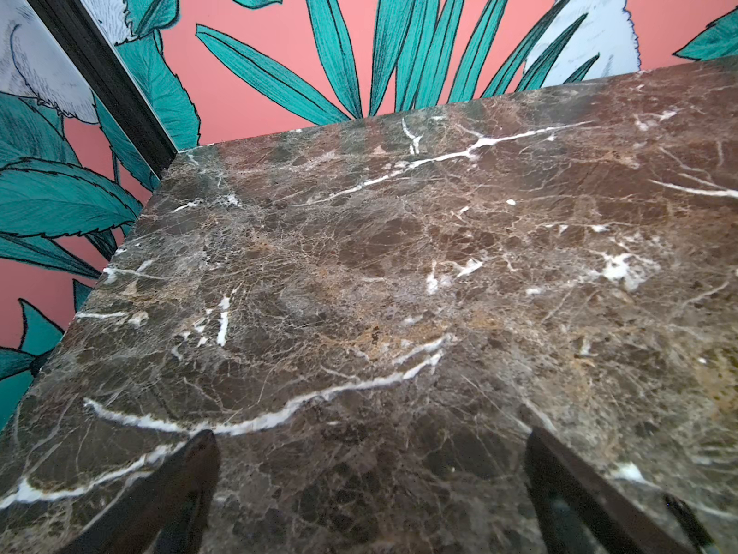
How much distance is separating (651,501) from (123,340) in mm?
310

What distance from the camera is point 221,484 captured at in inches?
6.26

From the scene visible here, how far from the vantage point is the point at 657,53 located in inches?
13.93

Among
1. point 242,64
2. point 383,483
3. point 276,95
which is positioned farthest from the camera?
point 276,95

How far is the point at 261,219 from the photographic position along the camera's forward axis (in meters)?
0.28

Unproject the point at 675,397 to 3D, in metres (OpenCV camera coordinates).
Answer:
(0.147, 0.054, 0.149)

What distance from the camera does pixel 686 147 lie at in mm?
248

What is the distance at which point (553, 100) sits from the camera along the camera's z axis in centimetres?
32.1

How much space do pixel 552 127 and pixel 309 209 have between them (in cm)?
24.4

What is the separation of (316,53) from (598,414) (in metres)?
0.40

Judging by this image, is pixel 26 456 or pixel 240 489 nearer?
pixel 240 489

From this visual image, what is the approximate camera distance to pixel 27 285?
266 millimetres

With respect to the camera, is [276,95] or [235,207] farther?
[276,95]

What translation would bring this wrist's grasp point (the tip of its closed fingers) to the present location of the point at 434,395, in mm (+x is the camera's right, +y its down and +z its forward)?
(35, 10, 72)

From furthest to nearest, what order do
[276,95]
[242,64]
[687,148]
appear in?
[276,95]
[242,64]
[687,148]

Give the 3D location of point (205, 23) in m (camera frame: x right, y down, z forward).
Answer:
(-0.175, -0.254, 0.327)

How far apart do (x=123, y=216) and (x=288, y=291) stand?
11.14 inches

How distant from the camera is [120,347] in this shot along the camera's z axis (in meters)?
0.22

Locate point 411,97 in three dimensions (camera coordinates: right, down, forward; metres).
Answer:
(0.053, -0.211, 0.385)

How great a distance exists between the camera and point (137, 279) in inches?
10.27

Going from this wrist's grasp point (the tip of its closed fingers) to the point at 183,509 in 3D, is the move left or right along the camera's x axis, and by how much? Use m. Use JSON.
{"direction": "left", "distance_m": 0.048}

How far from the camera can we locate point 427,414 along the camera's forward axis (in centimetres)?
16.2

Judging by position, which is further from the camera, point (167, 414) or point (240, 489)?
point (167, 414)

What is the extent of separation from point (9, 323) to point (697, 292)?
484 mm

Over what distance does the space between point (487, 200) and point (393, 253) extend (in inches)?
3.56

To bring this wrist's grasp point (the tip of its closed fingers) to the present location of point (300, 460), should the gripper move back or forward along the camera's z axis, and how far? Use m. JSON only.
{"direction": "forward", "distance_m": 0.064}

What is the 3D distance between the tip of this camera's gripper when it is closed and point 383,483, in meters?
0.07
